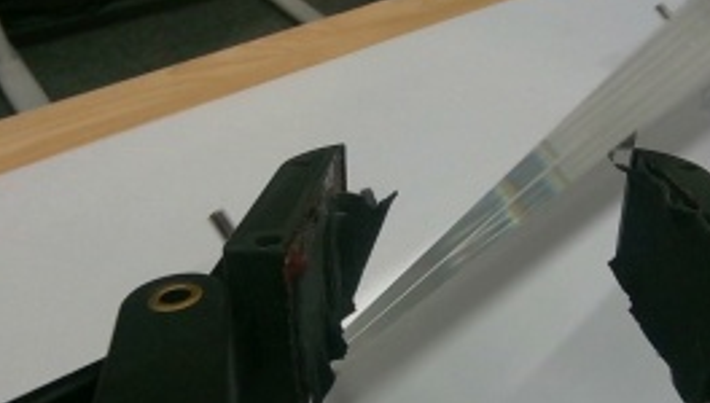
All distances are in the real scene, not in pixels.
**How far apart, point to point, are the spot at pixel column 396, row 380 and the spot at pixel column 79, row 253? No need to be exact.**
It's about 6 in.

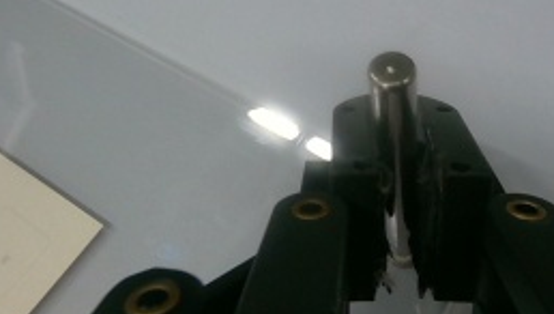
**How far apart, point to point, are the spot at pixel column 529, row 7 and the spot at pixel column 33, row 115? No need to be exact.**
It's about 7 in.

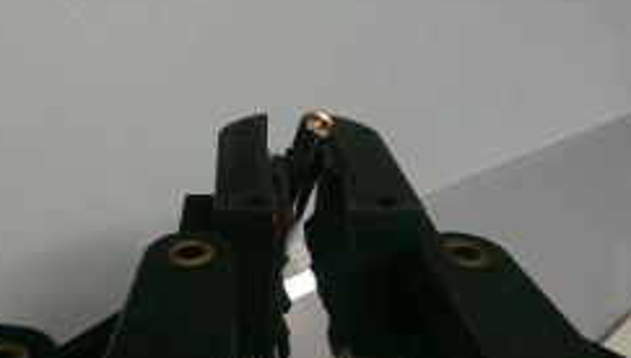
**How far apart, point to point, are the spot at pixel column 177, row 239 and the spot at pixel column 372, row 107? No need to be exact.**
It's about 6 in.

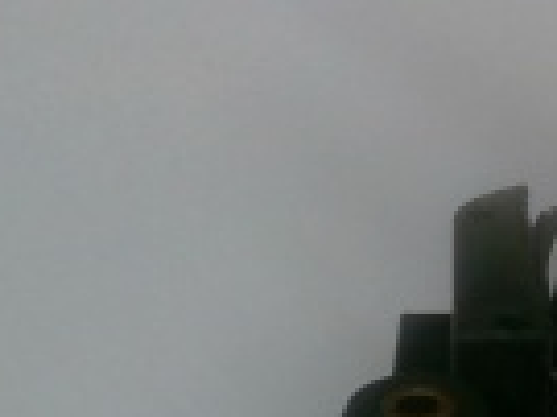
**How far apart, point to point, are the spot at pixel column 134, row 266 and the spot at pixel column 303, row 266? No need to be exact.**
It's about 1 in.

